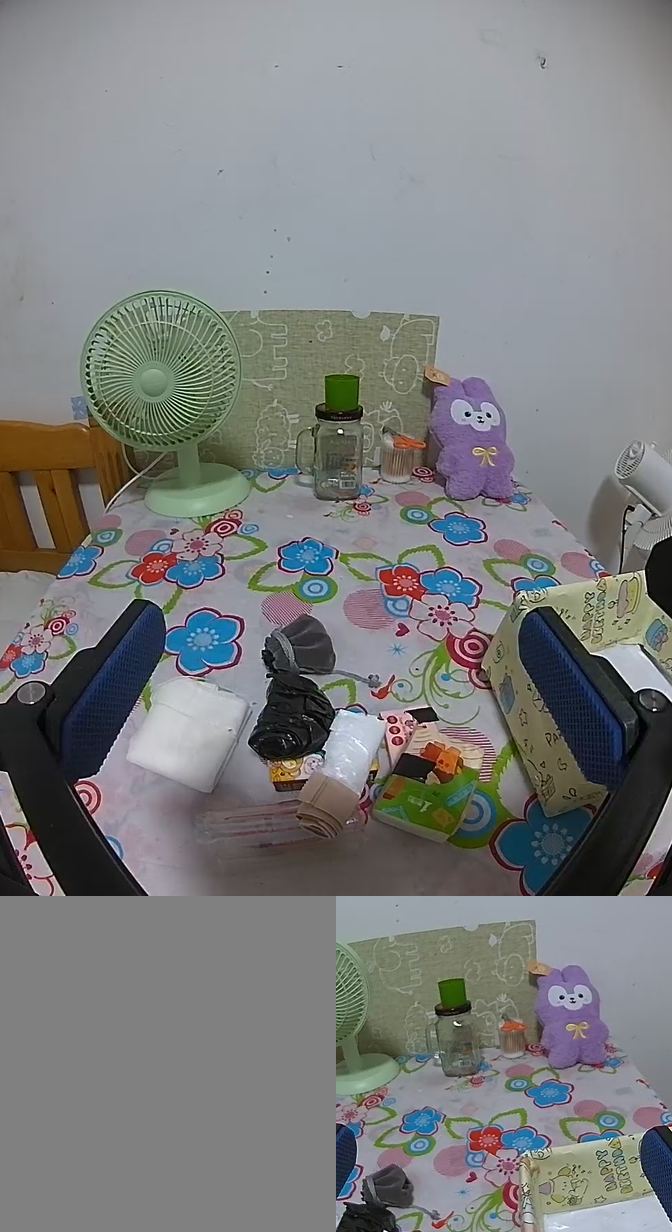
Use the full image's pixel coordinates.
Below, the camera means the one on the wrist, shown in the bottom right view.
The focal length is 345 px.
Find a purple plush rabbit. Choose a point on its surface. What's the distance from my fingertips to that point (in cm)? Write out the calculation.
Where the fingertips would meet: pixel (500, 1124), depth ≈ 12.9 cm
Purple plush rabbit: pixel (573, 1018), depth ≈ 67.3 cm
Forward = object depth - fingertip depth = 67.3 - 12.9 = 54.4 cm
Right of the fingertips ≈ 14.9 cm
Down from the fingertips ≈ -6.0 cm
Straight-line distance = √(forward² + right² + down²) = √(54.4² + 14.9² + (-6.0)²) = 56.7 cm
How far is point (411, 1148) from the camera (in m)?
0.479
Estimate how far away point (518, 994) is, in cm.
78.8
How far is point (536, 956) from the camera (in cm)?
75.9
